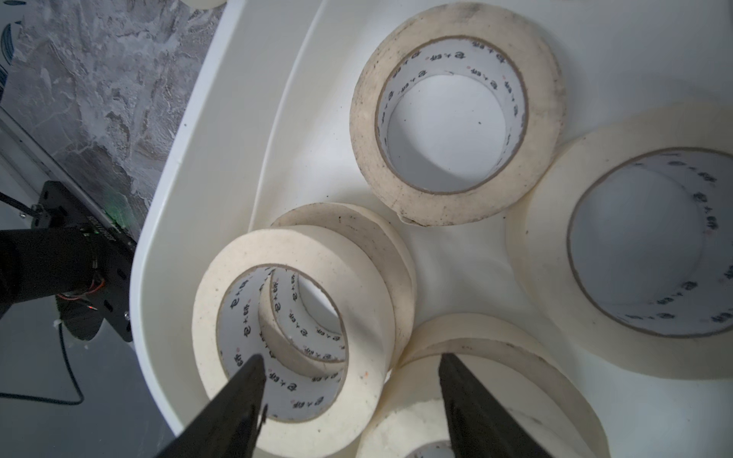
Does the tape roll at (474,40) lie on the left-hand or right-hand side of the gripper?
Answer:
Right.
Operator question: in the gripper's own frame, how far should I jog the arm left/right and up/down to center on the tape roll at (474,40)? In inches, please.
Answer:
Right 2.6 inches, up 4.3 inches.
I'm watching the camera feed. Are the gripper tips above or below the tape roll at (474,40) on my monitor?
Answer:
Below.
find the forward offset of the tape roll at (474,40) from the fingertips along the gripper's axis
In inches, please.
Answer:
4.2 inches.
